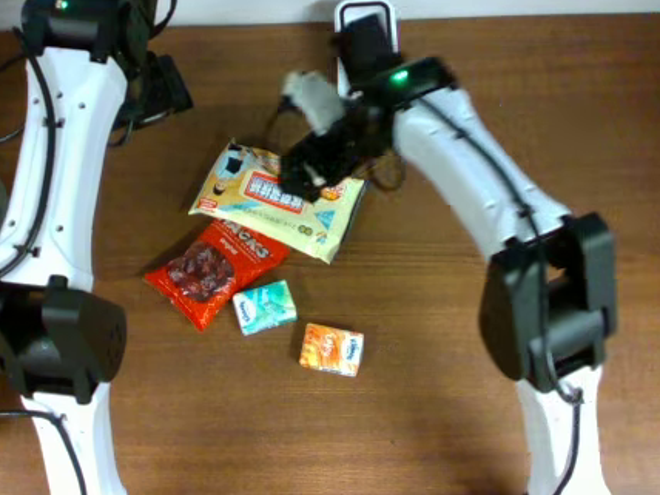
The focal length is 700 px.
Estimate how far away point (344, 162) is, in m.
0.81
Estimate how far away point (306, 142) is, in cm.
79.1
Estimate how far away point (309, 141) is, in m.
0.79
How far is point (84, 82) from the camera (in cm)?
52.2
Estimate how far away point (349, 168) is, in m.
0.81
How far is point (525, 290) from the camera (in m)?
0.52
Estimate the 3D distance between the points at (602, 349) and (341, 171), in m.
0.35
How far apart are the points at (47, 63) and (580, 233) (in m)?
0.42
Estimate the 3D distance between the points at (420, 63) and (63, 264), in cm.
37.1
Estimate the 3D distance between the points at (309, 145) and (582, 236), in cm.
35.1
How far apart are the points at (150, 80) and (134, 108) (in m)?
0.05
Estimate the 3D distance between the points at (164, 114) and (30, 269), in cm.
28.3
